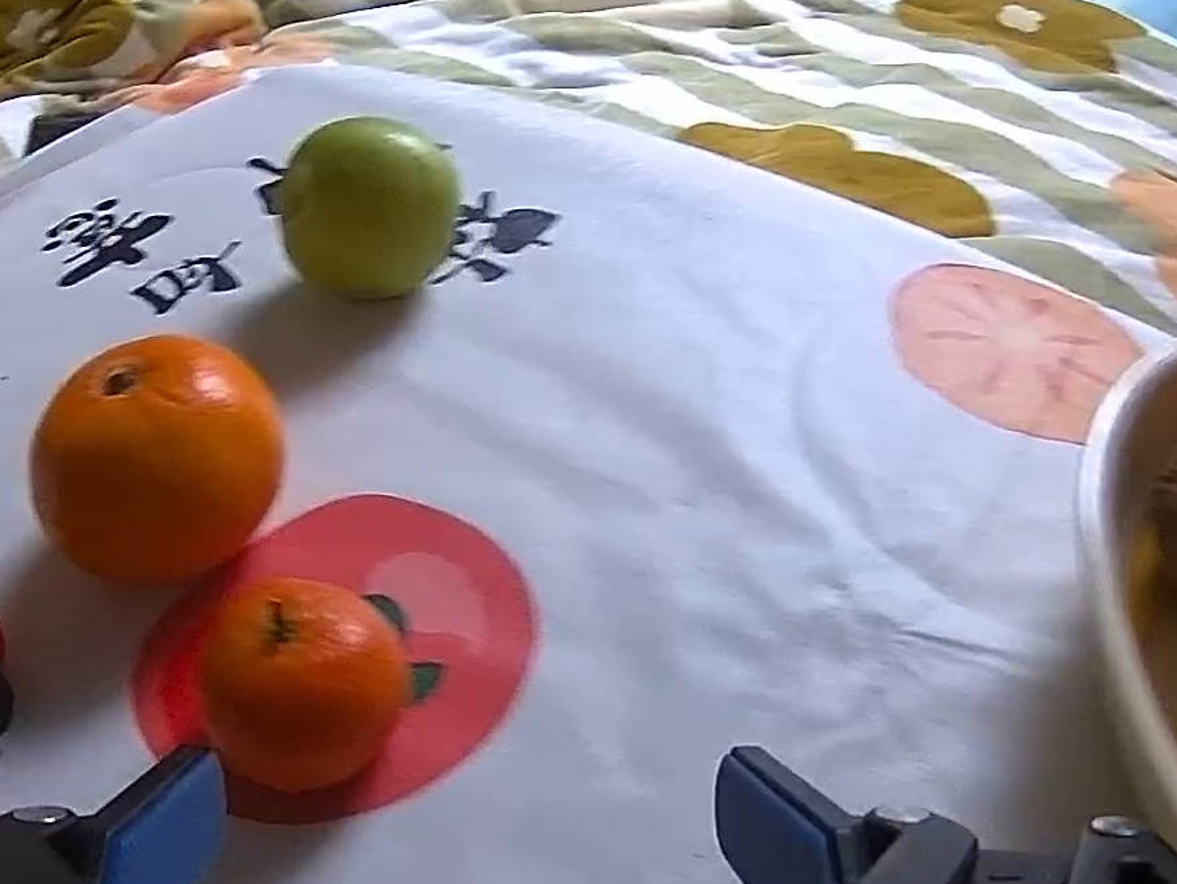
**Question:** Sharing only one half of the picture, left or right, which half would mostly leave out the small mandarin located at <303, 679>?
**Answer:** right

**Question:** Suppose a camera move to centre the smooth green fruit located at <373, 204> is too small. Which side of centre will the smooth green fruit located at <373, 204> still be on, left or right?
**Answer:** left

